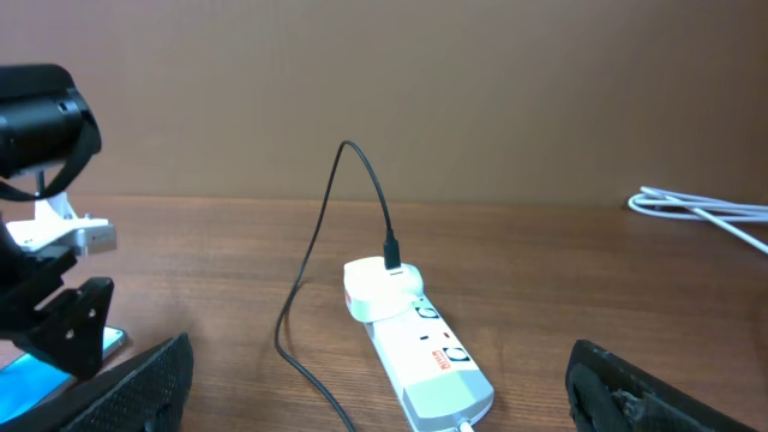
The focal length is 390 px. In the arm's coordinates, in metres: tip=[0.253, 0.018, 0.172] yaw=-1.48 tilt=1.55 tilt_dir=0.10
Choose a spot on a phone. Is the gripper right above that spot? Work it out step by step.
Phone: at (33, 382)
Where the gripper would land: below the picture
Gap right in the picture ≈ -0.289 m
Gap up in the picture ≈ 0.153 m
Picture right, in the arm's axes = (cos(yaw), sin(yaw)) = (cos(-1.48), sin(-1.48)) = (0.091, -0.996)
Picture up, in the arm's axes = (-sin(yaw), cos(yaw)) = (0.996, 0.091)
Move = gap right × picture right + gap up × picture up = -0.289 × (0.091, -0.996) + 0.153 × (0.996, 0.091) = (0.126, 0.302) m
Goal = tip + move = (0.253, 0.018) + (0.126, 0.302) = (0.379, 0.320) m
Length of the move = √(0.126² + 0.302²) = 0.327 m
Lined up (within 0.02 m)? 0.327 ≥ 0.02, so no
